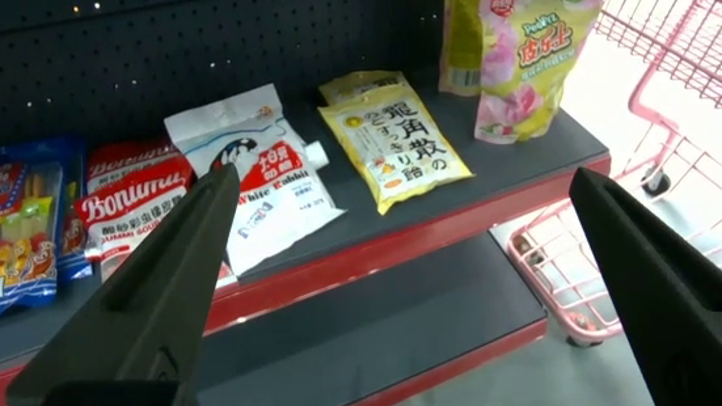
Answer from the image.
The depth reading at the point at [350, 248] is 481 mm.
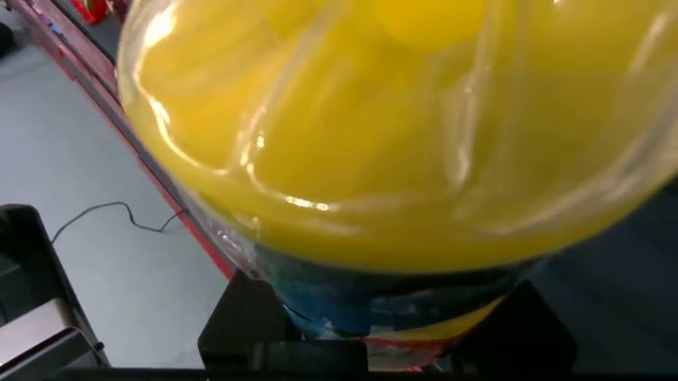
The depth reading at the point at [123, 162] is 1662 mm.
